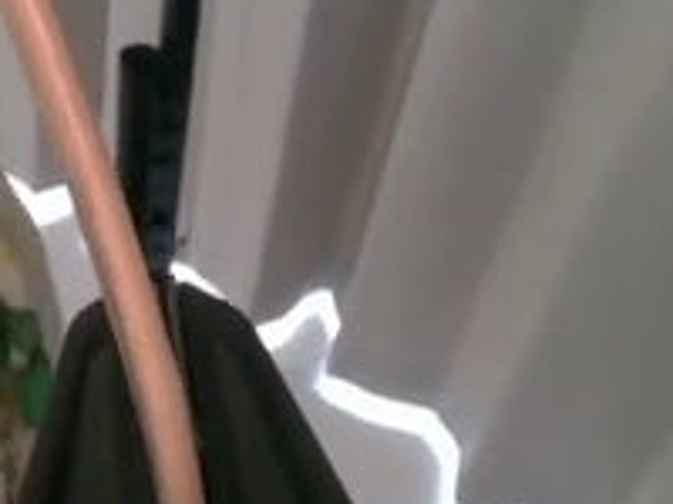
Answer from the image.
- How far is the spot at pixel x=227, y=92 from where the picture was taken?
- 127.9 centimetres
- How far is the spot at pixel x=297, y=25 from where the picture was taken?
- 116.3 centimetres
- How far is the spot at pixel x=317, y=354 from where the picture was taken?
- 139.8 centimetres
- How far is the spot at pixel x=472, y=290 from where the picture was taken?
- 121.8 centimetres
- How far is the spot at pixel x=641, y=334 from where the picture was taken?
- 111.7 centimetres
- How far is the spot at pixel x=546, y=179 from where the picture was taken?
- 109.9 centimetres
